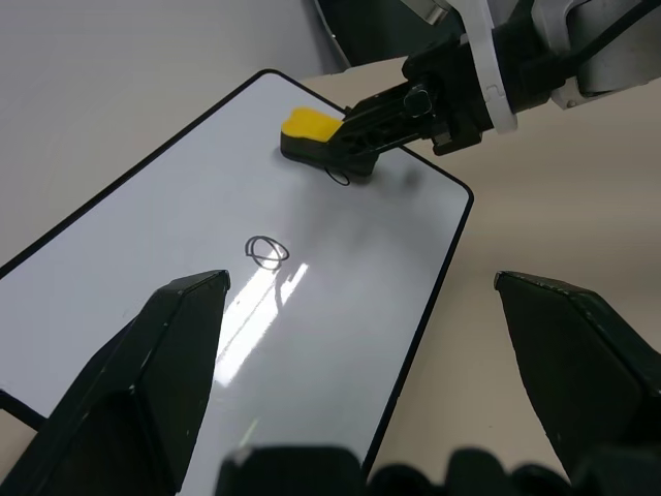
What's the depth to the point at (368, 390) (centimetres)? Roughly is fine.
Roughly 23 centimetres.
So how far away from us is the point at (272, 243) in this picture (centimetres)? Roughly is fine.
About 25 centimetres.
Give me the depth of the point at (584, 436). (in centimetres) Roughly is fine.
Roughly 7 centimetres.
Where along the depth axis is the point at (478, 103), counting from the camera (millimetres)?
Approximately 208 millimetres.
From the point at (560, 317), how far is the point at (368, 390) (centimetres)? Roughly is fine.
Approximately 17 centimetres.
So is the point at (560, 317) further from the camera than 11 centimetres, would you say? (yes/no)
No
